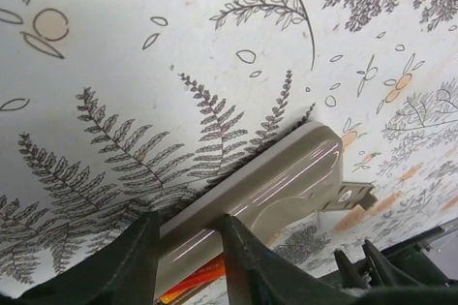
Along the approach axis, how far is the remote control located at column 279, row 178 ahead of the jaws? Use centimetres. 1.3 centimetres.
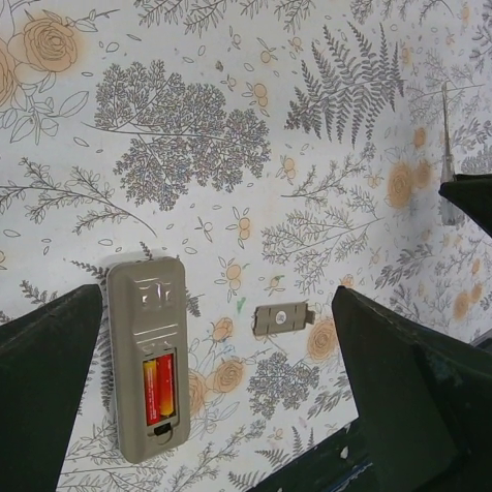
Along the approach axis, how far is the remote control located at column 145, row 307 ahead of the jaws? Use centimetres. 4.5 centimetres.
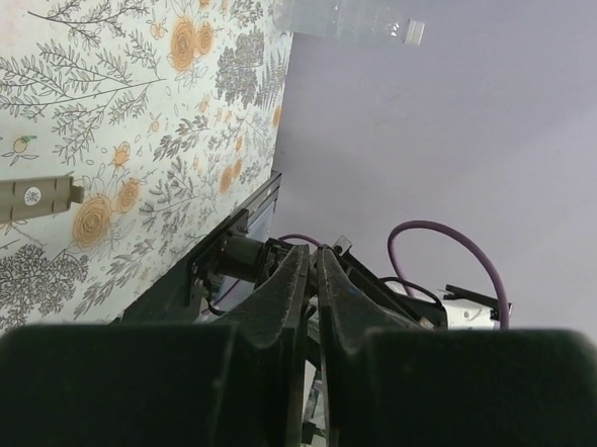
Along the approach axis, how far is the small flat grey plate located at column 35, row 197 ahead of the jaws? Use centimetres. 6.9 centimetres.
